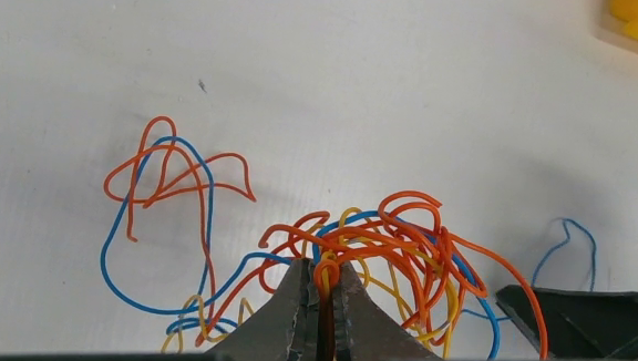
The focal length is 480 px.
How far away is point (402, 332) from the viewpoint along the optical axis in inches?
3.49

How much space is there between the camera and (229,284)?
0.864ft

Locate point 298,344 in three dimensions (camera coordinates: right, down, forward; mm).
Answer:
(-4, 28, 82)

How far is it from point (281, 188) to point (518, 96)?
0.18 metres

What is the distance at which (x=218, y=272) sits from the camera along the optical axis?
262 millimetres

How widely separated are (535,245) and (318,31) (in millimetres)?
206

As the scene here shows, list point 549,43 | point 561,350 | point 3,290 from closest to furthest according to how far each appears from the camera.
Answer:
point 3,290 → point 561,350 → point 549,43

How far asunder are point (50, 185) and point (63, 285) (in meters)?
0.05

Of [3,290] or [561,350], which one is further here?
[561,350]

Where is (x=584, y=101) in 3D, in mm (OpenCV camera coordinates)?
(193, -58, 354)

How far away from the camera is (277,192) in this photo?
0.27m

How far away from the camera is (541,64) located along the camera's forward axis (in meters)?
0.34

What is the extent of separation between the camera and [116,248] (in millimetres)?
245

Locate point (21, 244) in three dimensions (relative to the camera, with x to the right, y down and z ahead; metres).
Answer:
(-0.140, 0.030, 0.231)

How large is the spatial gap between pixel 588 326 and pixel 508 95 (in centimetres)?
15.5

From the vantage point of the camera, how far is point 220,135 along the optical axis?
264 millimetres

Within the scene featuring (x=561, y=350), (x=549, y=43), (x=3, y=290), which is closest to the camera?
(x=3, y=290)

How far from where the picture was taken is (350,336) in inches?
3.38

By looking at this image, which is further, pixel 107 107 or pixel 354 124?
pixel 354 124

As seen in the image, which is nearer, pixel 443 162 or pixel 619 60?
pixel 443 162

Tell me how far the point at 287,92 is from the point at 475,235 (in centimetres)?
15.3

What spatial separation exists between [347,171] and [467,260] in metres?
0.10

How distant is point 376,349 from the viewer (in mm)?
80
